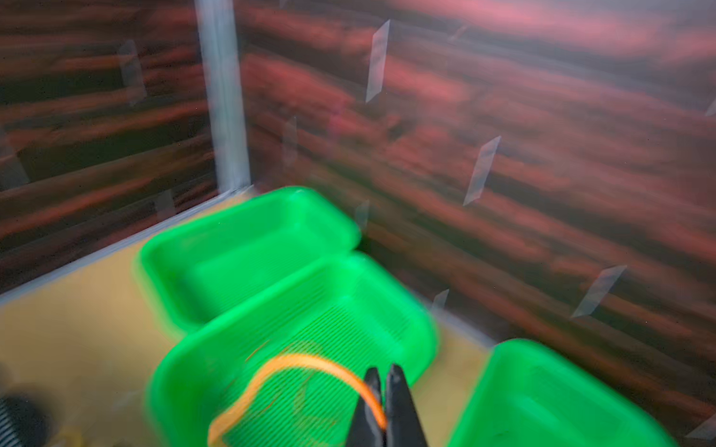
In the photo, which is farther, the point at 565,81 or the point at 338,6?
the point at 338,6

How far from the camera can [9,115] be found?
1.916 ft

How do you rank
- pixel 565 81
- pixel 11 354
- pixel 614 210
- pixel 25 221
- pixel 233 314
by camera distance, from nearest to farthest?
pixel 565 81 < pixel 614 210 < pixel 233 314 < pixel 11 354 < pixel 25 221

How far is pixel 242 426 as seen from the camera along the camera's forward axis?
1.665 feet

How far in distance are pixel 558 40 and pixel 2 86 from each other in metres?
0.872

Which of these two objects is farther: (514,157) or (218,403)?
(218,403)

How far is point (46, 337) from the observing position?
0.594 meters

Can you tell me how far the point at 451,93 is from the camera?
49.7cm

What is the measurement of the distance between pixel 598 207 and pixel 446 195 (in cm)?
23.2

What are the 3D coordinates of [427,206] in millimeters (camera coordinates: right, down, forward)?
(138, -32, 617)

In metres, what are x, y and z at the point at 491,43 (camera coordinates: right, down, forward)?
(0.192, -0.241, 0.432)

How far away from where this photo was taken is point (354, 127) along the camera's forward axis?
65.0cm

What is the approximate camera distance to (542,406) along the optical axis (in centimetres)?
54.2

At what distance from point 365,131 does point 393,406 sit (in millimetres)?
597

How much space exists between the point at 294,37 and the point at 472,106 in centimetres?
40.2

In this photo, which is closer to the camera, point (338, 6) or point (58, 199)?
point (338, 6)

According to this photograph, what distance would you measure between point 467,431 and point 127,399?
0.511m

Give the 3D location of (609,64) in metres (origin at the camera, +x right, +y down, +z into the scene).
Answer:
(0.308, -0.182, 0.361)

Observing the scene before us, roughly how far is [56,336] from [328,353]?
46.7 centimetres

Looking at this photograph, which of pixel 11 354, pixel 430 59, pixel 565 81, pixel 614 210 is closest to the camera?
pixel 565 81

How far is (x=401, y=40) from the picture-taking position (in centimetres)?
51.0

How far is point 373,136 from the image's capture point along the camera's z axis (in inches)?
24.75

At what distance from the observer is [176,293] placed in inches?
25.81
